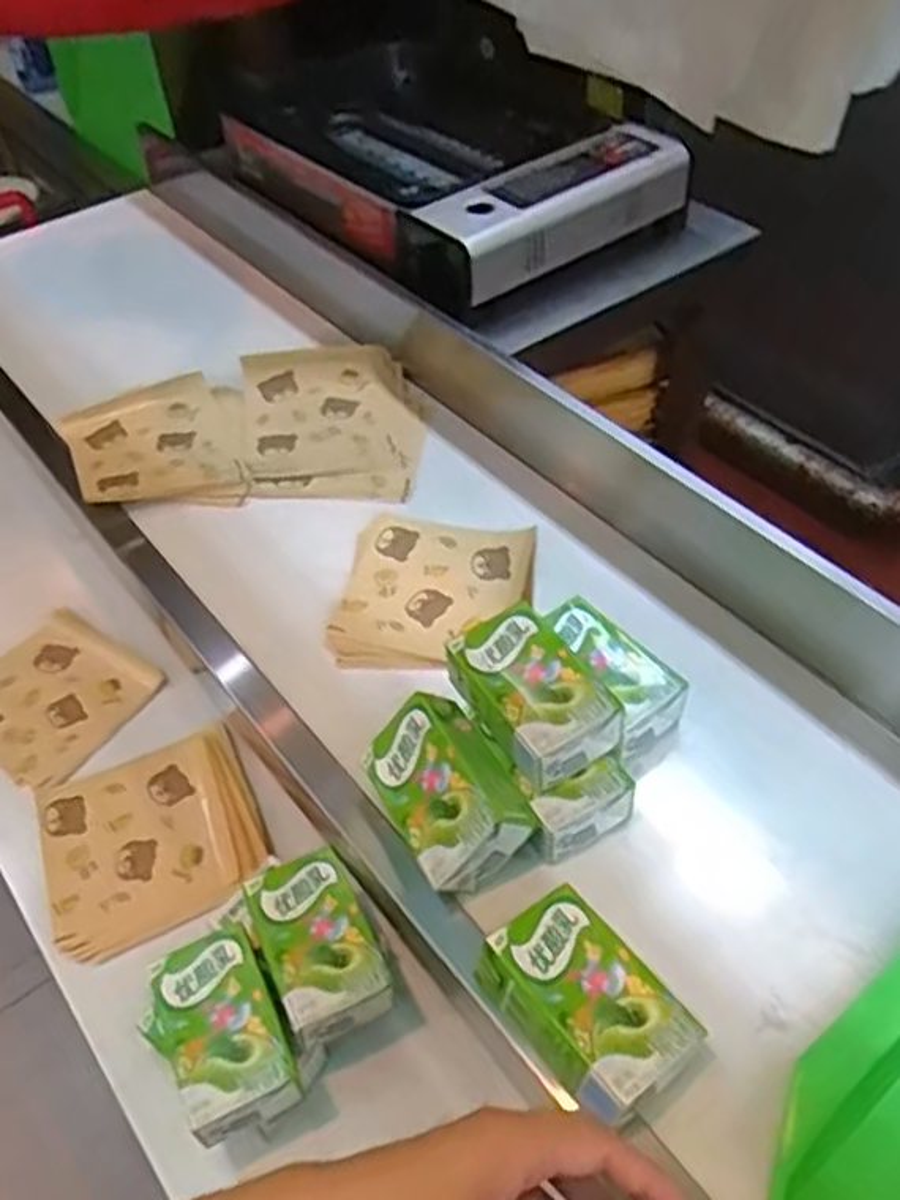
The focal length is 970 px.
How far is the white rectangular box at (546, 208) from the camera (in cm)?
99.0
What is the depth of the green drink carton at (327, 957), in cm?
62.7
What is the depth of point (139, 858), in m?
0.752
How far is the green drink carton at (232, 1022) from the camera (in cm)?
59.3
